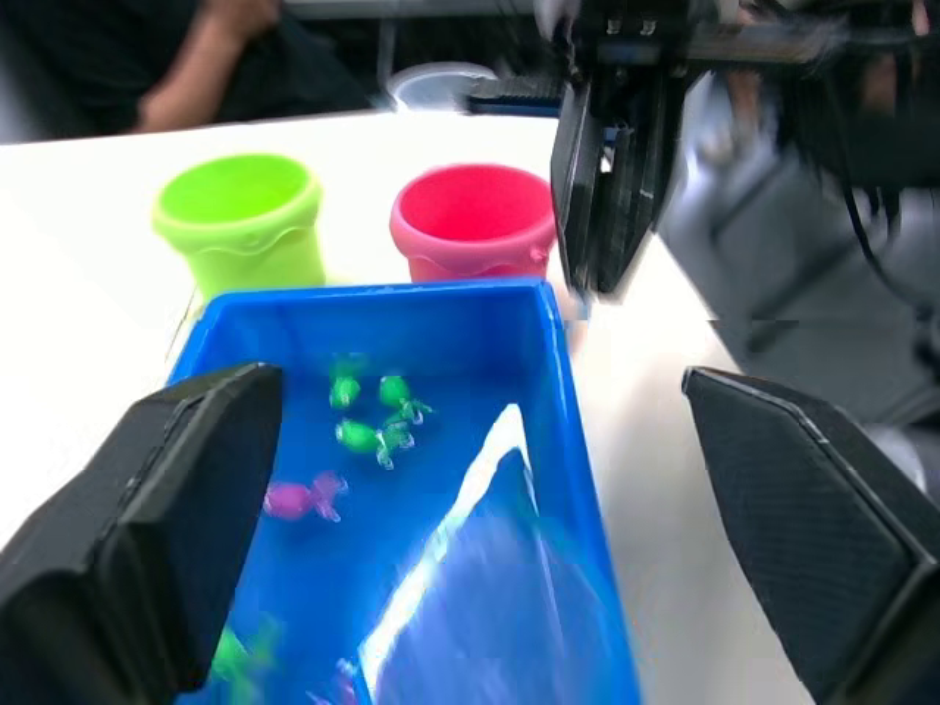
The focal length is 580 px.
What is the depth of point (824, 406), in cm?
7.5
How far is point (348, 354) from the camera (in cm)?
32.0
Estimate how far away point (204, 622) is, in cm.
6.7
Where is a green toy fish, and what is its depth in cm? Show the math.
Location: (392, 388)
Opposite edges: (381, 385), (417, 425)
Size in the image = √((417 − 381)² + (425 − 385)²) = 54 px
Real size ≈ 3.1 cm
Depth = focal length × real size ÷ size in the image = 580 × 3.1 ÷ 54 = 33.3 cm
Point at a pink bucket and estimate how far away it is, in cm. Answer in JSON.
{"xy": [467, 221], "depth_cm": 40.2}
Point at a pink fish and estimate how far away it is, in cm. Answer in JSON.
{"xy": [288, 500], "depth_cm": 27.4}
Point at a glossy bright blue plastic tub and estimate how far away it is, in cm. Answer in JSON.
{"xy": [478, 345], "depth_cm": 31.8}
